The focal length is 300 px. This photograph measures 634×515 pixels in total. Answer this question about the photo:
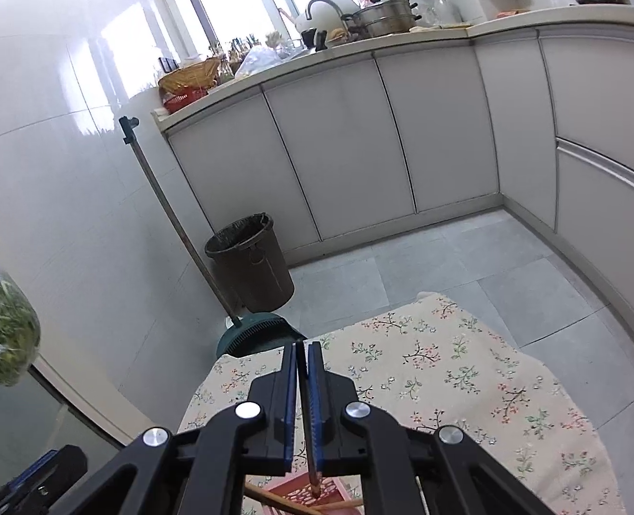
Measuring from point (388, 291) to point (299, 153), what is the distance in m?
0.572

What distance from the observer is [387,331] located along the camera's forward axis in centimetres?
45.0

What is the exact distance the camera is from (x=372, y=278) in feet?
3.416

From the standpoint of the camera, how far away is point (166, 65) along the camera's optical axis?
1037 mm

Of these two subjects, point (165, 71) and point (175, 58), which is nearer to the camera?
point (165, 71)

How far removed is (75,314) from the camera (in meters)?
0.437

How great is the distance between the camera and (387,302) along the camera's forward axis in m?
0.913

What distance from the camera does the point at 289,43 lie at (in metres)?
1.284

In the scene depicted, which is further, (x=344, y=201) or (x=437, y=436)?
(x=344, y=201)

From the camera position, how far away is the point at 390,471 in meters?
0.053

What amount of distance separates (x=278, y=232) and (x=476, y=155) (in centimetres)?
86.3

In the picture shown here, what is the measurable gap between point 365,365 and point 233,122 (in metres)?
0.910

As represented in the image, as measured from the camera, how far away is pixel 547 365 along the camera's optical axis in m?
0.518

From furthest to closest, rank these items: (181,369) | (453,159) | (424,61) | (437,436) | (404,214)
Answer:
1. (404,214)
2. (453,159)
3. (424,61)
4. (181,369)
5. (437,436)

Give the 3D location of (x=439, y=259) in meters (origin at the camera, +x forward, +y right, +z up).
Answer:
(1.003, 0.439, -0.001)

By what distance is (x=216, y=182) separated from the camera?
1.061 metres

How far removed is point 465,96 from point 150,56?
1.295 m

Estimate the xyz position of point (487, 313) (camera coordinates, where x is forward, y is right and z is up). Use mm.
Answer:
(728, 483, -149)

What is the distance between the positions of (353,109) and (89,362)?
3.356 ft

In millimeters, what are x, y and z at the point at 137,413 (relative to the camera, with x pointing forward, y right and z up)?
(395, -311, -266)

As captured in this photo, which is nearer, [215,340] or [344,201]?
[215,340]

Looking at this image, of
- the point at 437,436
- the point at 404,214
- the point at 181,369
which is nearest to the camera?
the point at 437,436

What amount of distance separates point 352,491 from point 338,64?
1.101 m
